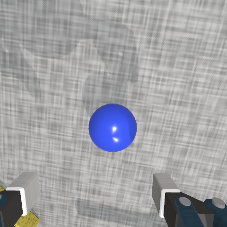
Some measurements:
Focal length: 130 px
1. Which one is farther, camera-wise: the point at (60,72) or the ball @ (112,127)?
the point at (60,72)
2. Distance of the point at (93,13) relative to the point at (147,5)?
roughly 4.9 centimeters
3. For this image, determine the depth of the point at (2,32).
roughly 12.6 centimeters
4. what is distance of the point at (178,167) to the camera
roughly 15.0 centimeters
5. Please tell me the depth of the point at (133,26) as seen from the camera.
roughly 12.2 centimeters
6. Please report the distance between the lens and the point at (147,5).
roughly 11.8 centimeters
